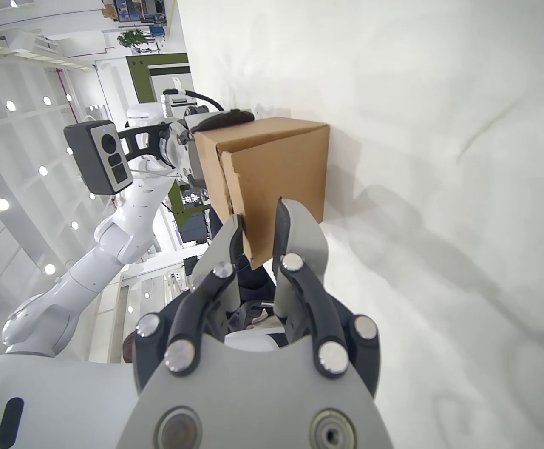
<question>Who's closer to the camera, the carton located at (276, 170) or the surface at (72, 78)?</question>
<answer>The carton located at (276, 170)</answer>
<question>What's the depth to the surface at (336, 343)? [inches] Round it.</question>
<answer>2 in</answer>
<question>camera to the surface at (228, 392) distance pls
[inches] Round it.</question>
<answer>2 in</answer>
